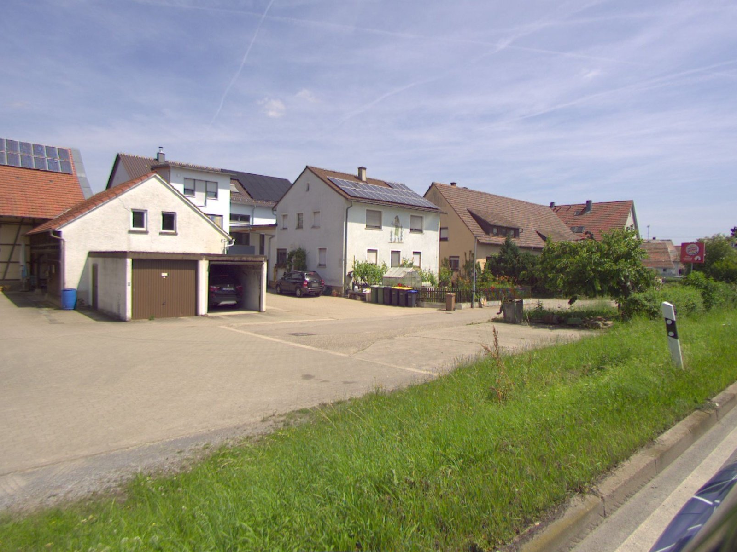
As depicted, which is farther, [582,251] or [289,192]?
[289,192]

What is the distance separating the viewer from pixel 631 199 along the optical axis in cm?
6835

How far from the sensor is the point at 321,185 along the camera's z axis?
33.2 metres

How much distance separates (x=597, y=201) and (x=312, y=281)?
57.2 metres

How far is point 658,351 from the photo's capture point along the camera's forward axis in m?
8.36

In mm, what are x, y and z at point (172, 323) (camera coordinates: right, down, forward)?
(-7131, 1666, 16281)

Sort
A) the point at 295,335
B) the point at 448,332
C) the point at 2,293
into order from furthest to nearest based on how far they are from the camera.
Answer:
the point at 2,293, the point at 448,332, the point at 295,335

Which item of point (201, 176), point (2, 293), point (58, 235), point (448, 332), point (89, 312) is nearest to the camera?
point (448, 332)

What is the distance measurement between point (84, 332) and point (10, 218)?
68.2 ft

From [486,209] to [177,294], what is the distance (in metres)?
37.2

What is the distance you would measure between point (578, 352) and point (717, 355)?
229 cm

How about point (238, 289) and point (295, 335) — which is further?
point (238, 289)

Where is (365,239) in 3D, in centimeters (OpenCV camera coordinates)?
(-25, -250, 3282)

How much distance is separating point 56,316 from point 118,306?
3.17 metres

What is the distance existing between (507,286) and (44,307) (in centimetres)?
2840

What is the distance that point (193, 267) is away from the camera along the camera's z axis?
18160mm

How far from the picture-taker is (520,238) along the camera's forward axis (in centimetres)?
4788

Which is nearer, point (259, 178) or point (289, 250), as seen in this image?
point (289, 250)

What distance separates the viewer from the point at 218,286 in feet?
65.2

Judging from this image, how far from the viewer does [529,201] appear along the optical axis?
5898cm

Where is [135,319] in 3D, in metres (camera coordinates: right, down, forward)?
(-8.68, 1.59, 16.55)

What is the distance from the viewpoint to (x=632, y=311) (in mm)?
16770

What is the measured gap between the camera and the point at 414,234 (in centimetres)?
3651
